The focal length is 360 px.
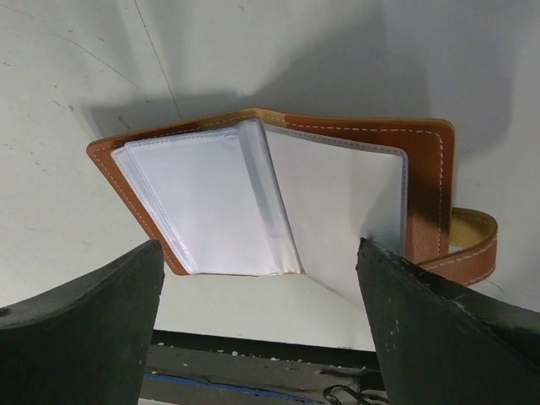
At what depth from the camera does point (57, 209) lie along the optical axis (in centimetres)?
22.0

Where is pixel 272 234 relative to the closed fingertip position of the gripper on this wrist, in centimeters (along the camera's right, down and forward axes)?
(0.5, -0.2, 3.5)

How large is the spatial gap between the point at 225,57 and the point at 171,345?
251 millimetres

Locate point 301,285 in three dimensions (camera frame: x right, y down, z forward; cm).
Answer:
(1.9, 5.1, 22.2)

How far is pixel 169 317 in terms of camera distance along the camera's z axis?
0.277 meters

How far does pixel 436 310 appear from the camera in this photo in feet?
0.270

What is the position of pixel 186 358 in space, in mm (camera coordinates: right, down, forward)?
(-73, 136, 313)

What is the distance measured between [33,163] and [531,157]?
0.241 metres

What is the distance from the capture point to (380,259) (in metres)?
0.122

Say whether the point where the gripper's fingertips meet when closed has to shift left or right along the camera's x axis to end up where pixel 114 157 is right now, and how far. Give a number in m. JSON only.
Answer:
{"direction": "left", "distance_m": 0.068}

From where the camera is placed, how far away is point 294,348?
0.897 ft

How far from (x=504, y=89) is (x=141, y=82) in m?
0.140

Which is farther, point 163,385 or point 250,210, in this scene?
point 163,385

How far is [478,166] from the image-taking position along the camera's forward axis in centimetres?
15.0

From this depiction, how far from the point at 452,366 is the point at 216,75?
0.125 meters

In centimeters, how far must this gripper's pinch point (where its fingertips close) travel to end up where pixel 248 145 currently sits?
4.2

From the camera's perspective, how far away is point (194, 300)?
256 millimetres

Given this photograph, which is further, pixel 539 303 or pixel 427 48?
pixel 539 303

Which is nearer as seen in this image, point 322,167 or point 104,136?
point 322,167

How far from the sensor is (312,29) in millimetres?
128

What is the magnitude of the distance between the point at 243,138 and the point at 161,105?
41 mm

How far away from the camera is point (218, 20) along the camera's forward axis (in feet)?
0.433

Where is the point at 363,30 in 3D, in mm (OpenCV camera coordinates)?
(32, -59, 126)

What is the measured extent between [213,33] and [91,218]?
0.142 meters

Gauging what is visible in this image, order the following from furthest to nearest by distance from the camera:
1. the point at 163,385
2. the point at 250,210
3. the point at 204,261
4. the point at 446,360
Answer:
the point at 163,385 > the point at 204,261 > the point at 250,210 > the point at 446,360

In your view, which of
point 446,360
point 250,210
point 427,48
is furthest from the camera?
point 250,210

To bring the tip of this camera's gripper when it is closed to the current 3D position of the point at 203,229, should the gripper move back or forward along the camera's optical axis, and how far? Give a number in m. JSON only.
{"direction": "forward", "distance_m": 0.042}
